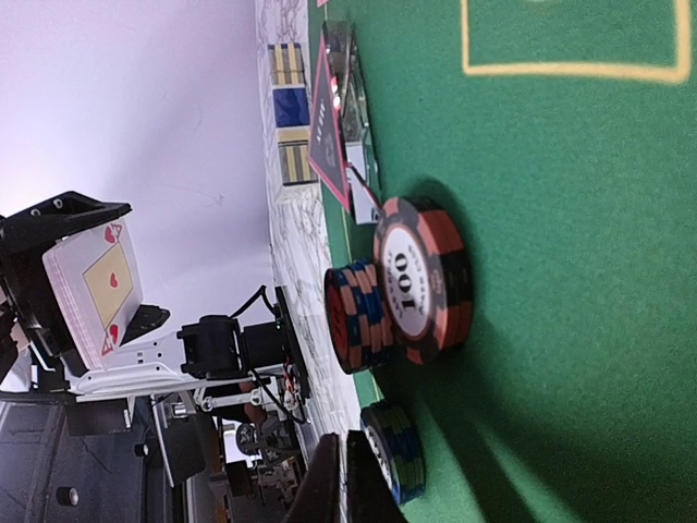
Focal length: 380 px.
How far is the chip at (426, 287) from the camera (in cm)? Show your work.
Physical span ≈ 3.3 cm
Opposite edges: (409, 198), (439, 353)
Span in pixels = √((439 - 409)² + (353 - 198)²) = 158 px
Depth = focal length · physical span / span in pixels = 380 · 3.3 / 158 = 7.9 cm
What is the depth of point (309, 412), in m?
0.44
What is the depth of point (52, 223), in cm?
16.1
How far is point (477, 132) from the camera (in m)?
0.06
